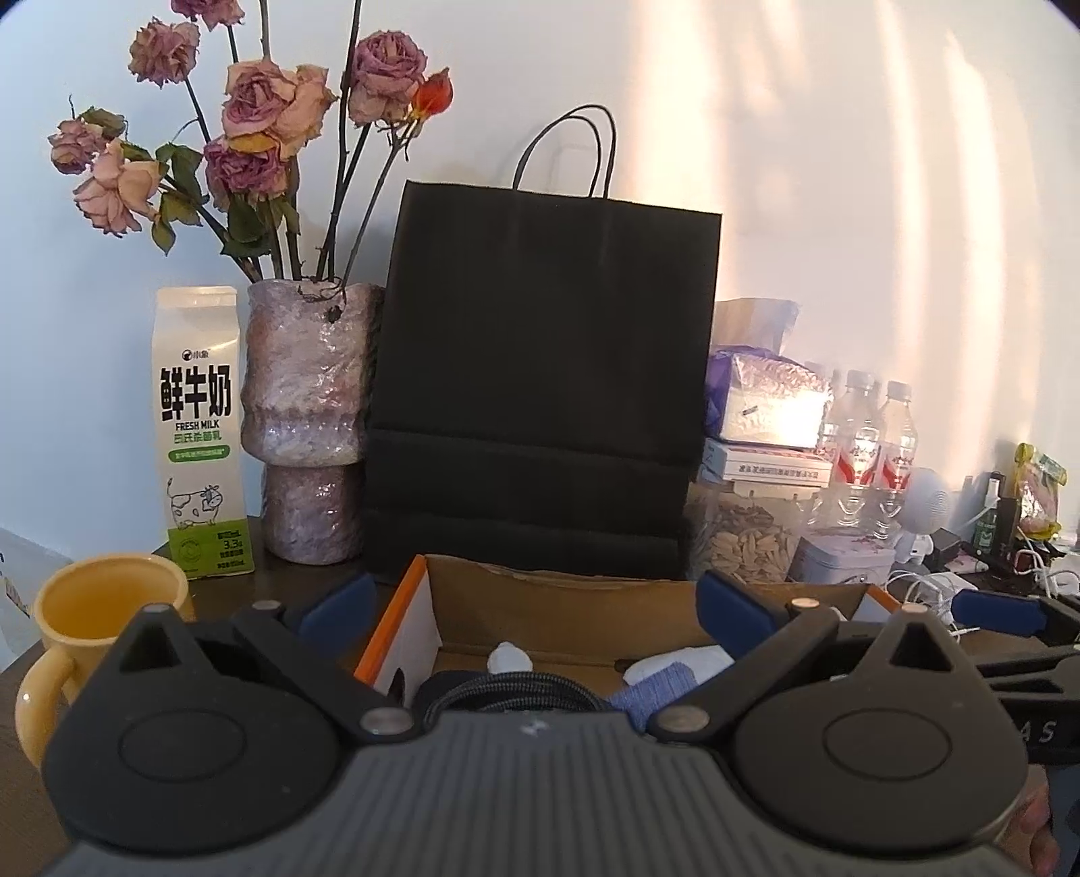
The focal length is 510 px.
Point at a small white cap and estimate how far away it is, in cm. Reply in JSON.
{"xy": [509, 658], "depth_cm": 29.3}
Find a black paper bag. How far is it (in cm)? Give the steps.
Location: (540, 384)
Edge pixels: (381, 328), (706, 356)
Size in the image = √((706 - 381)² + (356 - 328)²) = 326 px
Actual size ≈ 24.9 cm
Depth = focal length · actual size / size in the image = 510 · 24.9 / 326 = 39.0 cm
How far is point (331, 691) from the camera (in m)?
0.06
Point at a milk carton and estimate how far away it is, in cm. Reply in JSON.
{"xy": [199, 432], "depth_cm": 32.1}
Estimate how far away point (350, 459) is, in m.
0.39
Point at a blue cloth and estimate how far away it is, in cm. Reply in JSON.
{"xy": [655, 685], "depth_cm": 21.2}
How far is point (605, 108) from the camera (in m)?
0.42
